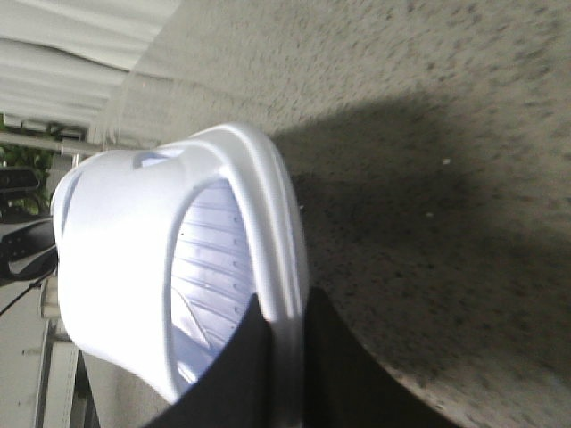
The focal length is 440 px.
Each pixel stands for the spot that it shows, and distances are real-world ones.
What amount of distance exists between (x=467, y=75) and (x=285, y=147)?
0.13 metres

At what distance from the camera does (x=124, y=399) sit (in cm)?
58.2

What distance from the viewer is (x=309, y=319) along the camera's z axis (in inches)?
3.76

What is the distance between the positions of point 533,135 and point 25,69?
1.08 metres

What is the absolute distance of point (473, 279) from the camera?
0.473 feet

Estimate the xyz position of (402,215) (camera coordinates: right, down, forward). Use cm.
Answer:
(4.6, 0.4, 17.5)

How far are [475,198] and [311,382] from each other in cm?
10.0

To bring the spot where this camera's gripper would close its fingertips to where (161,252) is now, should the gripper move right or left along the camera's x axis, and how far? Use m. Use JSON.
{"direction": "left", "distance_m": 0.036}

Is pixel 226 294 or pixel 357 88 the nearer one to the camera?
pixel 226 294

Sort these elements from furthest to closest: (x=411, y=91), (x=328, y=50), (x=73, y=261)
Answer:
(x=328, y=50) > (x=411, y=91) > (x=73, y=261)

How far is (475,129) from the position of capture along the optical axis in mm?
151

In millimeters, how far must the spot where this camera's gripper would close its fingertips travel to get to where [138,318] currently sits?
45

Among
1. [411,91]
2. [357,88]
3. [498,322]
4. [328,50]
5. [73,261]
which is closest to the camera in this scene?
[498,322]

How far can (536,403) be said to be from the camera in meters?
0.12

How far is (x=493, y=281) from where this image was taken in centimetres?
13.8

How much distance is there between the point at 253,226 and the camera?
4.03 inches

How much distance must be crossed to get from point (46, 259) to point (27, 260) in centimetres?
1.7

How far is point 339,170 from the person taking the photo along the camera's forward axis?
21.7cm

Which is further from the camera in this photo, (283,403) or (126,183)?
(126,183)

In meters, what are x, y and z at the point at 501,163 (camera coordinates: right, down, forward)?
(0.068, -0.013, 0.141)

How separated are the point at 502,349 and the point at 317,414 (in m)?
0.09

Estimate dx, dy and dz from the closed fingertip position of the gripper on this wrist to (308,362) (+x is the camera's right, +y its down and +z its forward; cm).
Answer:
(0.3, -0.3, -3.8)

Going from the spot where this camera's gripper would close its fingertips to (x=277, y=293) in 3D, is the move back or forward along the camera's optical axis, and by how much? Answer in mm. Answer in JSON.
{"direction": "back", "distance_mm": 18}

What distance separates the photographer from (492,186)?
143mm

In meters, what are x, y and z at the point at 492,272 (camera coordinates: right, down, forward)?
(0.064, 0.021, 0.139)

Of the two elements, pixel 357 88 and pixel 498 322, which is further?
pixel 357 88

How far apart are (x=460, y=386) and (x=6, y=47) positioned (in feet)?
3.15
